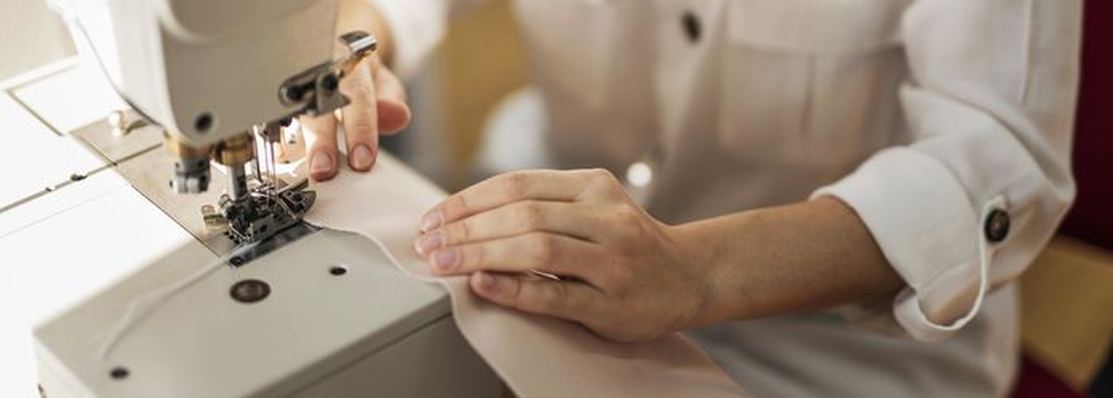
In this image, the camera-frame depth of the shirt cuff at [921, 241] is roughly 1.22 meters.
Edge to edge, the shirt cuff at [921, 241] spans 0.11 meters.
